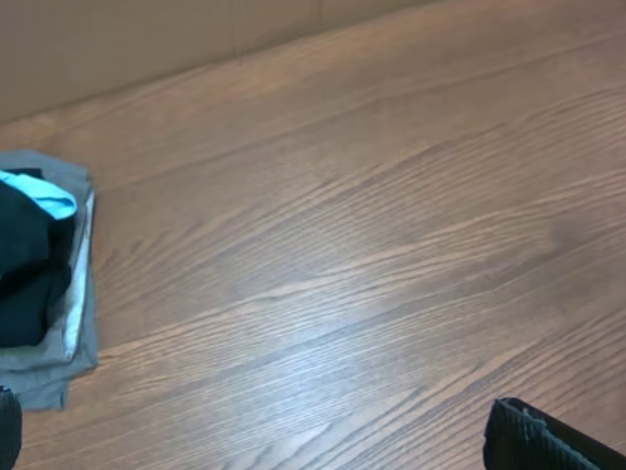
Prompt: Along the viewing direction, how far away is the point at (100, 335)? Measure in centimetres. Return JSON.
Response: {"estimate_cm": 54.6}

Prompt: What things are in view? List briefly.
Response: pile of cloth, wooden surface, dark gripper tips

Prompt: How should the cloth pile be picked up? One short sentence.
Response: Grip it gently from beneath so the layers stay stacked together.

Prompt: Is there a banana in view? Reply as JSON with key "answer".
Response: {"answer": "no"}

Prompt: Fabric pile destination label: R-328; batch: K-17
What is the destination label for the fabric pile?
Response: R-328

